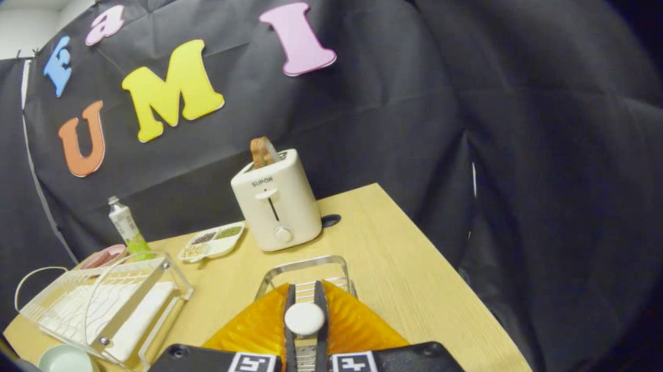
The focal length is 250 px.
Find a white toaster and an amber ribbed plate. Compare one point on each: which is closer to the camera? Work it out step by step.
White toaster: at (275, 204), depth ≈ 39.0 cm
Amber ribbed plate: at (257, 332), depth ≈ 8.5 cm
Compare the depths: 8.5 < 39.0
Answer: amber ribbed plate
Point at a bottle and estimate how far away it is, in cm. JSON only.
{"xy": [124, 221], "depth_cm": 51.6}
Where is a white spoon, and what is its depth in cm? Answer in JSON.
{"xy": [304, 318], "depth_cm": 9.2}
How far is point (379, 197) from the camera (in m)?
0.544
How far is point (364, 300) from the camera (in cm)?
24.4
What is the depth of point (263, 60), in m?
0.652
